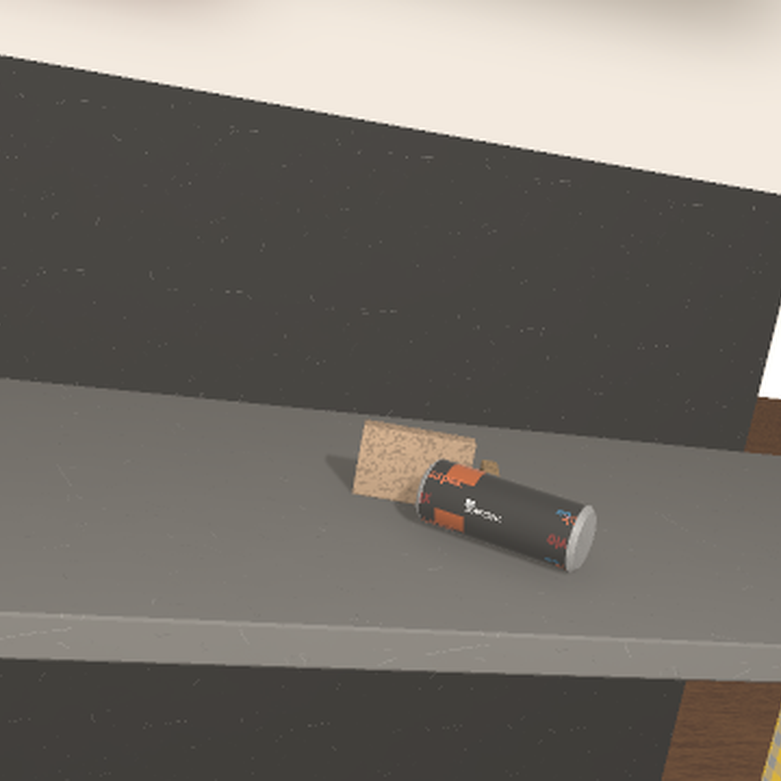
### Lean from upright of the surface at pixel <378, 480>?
0 degrees

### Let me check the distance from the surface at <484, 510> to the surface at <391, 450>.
11.4cm

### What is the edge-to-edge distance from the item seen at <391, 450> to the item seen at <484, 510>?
1.3cm

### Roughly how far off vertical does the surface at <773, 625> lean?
90 degrees

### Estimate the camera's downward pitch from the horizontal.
14 degrees

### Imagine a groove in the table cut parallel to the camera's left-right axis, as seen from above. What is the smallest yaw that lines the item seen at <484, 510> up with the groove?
28 degrees

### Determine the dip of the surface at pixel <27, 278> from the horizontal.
90 degrees

